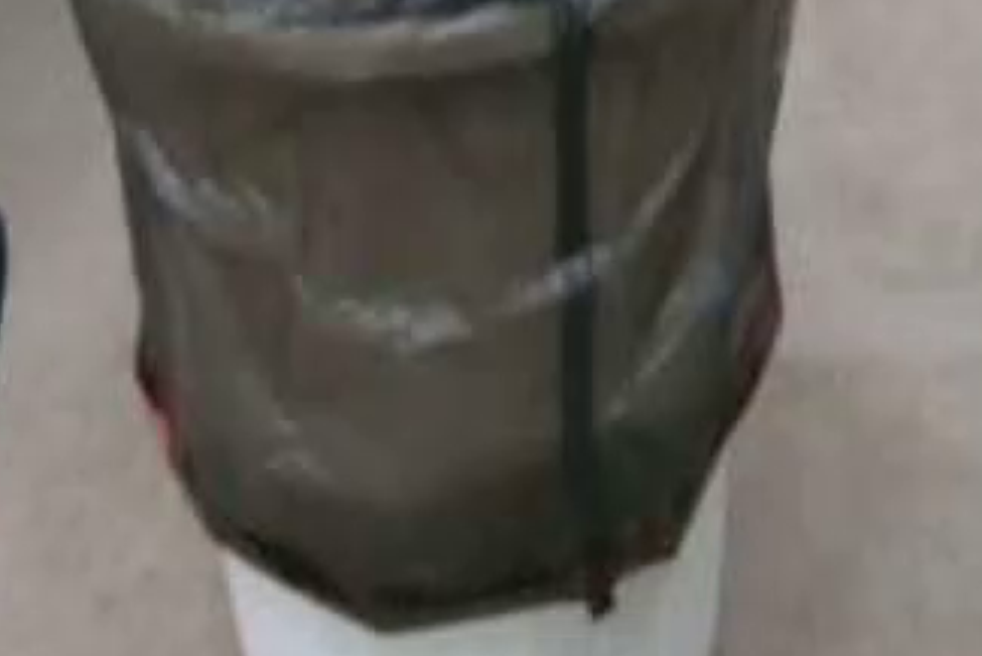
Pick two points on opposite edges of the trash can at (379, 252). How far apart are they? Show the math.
True size ≈ 20.8 cm
Edge pixels: (134, 252), (772, 252)
Size in pixels = 772 - 134 = 638 px
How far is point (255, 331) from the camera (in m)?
0.438
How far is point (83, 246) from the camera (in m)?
0.843
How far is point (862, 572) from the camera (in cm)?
59.6
